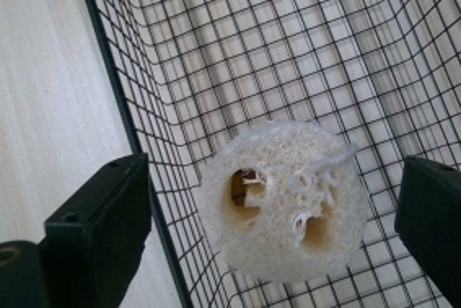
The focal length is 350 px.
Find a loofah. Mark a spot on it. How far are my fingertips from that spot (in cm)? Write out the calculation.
Where the fingertips would meet: pixel (266, 175), depth ≈ 11.2 cm
Loofah: pixel (284, 201), depth ≈ 12.8 cm
Forward = object depth − fingertip depth = 12.8 − 11.2 = 1.6 cm
Right of the fingertips ≈ 0.8 cm
Down from the fingertips ≈ 1.1 cm
Total distance = √(forward² + right² + down²) = √(1.6² + 0.8² + 1.1²) = 2.1 cm
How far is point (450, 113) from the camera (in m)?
0.21
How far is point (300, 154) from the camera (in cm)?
12.4
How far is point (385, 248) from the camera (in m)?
0.20
